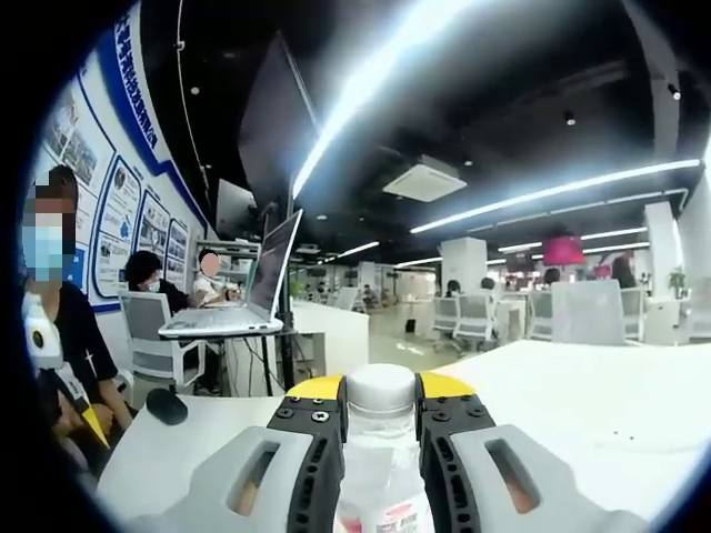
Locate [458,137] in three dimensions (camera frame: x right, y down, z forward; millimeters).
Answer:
(941, -1570, 2331)

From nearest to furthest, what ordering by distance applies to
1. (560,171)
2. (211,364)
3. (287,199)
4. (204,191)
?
1. (287,199)
2. (211,364)
3. (560,171)
4. (204,191)

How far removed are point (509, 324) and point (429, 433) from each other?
3.290 metres

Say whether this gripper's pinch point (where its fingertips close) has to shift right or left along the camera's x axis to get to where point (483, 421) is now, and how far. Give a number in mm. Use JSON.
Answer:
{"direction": "right", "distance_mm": 24}

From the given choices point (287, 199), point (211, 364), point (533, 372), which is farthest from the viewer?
point (211, 364)

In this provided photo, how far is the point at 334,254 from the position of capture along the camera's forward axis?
5.328 m

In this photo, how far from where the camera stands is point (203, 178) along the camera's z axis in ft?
10.127

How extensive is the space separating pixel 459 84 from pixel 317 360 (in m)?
2.801

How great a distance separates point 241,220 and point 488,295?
2676 millimetres

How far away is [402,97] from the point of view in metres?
1.839

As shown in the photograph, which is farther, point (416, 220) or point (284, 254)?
point (416, 220)

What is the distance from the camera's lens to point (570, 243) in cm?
226.7

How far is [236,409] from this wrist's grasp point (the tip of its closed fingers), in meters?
0.366

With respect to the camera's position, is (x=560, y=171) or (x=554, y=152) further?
(x=560, y=171)

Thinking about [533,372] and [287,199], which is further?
[287,199]

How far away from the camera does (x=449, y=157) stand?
273.9 centimetres

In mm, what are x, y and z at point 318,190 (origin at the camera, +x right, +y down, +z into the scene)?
(-1043, -1410, 3869)

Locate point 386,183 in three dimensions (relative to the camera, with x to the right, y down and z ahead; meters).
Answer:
(0.128, -1.369, 3.529)

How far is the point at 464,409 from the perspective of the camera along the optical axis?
7.1cm

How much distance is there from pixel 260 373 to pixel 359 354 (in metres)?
0.888

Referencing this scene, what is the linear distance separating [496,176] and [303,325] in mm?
3195

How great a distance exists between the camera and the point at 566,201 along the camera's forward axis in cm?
313.3

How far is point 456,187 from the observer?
3147 mm

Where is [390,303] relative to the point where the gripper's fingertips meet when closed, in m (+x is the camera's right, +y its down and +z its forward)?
(0.260, 0.651, 4.926)

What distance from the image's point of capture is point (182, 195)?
2753 mm

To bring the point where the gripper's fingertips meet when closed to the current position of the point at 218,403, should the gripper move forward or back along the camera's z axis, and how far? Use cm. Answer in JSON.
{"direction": "forward", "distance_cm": 17.6}

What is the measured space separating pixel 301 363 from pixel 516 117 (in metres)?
3.275
